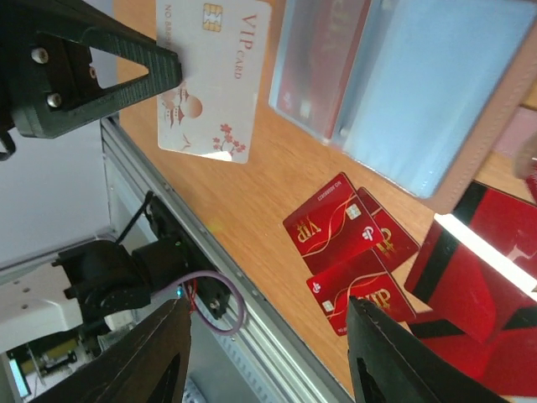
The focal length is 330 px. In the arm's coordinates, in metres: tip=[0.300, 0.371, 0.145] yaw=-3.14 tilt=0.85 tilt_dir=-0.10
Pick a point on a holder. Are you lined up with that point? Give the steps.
Holder: at (419, 102)
Spot straight below the gripper: (452, 203)
Gap right in the picture ≈ -0.022 m
Gap up in the picture ≈ 0.051 m
Picture right, in the arm's axes = (cos(yaw), sin(yaw)) = (cos(-3.14), sin(-3.14)) = (-1.000, -0.002)
Picture up, in the arm's axes = (-sin(yaw), cos(yaw)) = (0.002, -1.000)
Move = gap right * picture right + gap up * picture up = -0.022 * (-1.000, -0.002) + 0.051 * (0.002, -1.000) = (0.022, -0.051) m
Target = tip + move = (0.300, 0.371) + (0.022, -0.051) = (0.322, 0.320) m
Length of the move = sqrt(0.022^2 + (-0.051)^2) = 0.056 m
Lined up (within 0.02 m)? 0.056 >= 0.02, so no
